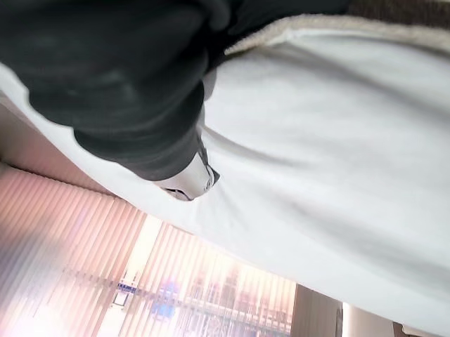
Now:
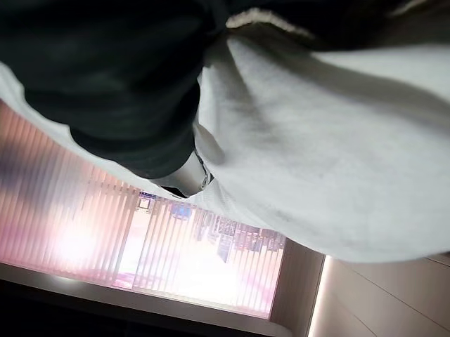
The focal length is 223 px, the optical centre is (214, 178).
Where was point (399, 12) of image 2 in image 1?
on the gripper
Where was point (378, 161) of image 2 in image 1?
out of view
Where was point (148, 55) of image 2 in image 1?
on the gripper
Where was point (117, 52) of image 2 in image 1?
on the gripper
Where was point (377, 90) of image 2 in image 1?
out of view
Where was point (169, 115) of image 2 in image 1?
on the gripper
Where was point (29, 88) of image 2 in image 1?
on the gripper
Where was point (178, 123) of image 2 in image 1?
on the gripper
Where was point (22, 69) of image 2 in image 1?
on the gripper
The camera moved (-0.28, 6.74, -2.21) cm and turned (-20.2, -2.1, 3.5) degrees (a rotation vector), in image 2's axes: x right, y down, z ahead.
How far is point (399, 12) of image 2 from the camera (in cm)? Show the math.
In image 1: it moves with the camera, so can't triangulate
Depth ≈ 6.9 cm
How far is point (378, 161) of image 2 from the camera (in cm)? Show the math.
In image 1: out of view, so can't triangulate
Depth ≈ 9.1 cm
